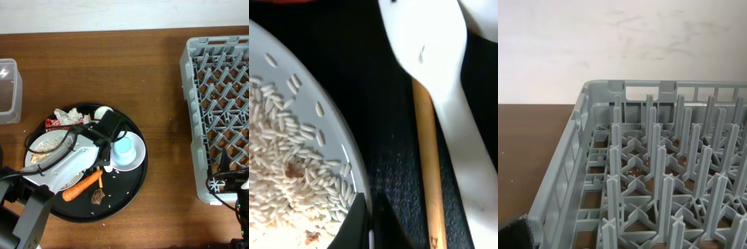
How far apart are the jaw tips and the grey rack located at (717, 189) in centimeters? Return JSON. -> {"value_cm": 17.8}
